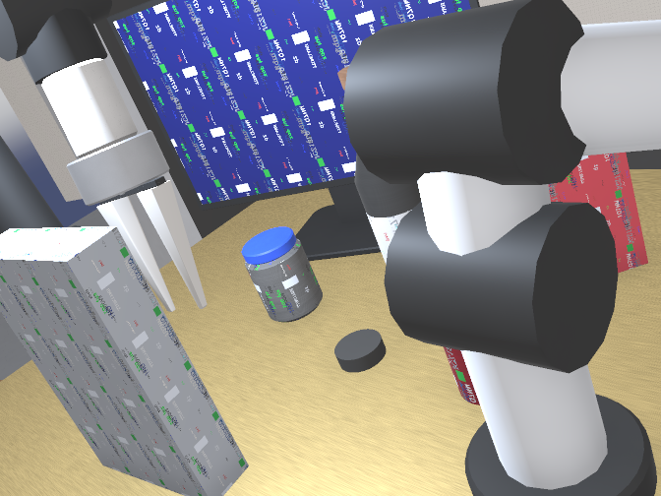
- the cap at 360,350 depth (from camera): 80.0 centimeters.
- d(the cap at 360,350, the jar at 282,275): 16.8 centimeters.
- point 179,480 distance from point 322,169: 53.3 centimeters.
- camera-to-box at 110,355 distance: 63.2 centimeters.
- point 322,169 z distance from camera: 109.0 centimeters.
